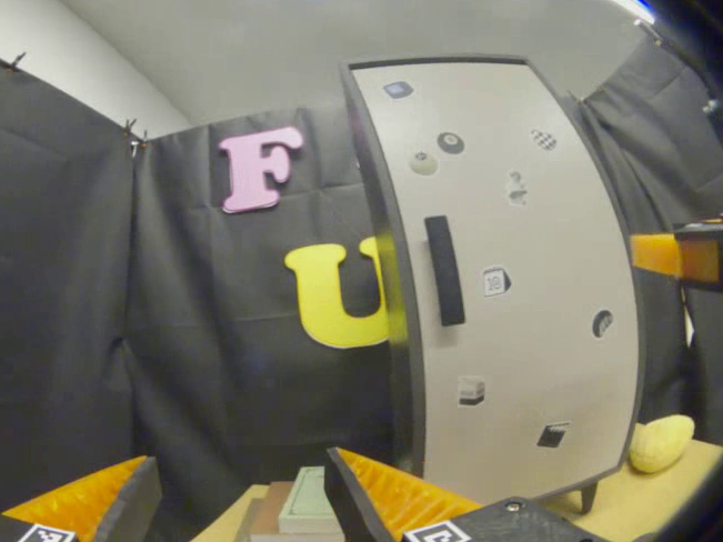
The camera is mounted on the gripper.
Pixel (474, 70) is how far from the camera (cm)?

approx. 59.2 cm

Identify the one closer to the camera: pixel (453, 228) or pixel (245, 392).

pixel (453, 228)

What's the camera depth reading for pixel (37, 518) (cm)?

approx. 4.6 cm

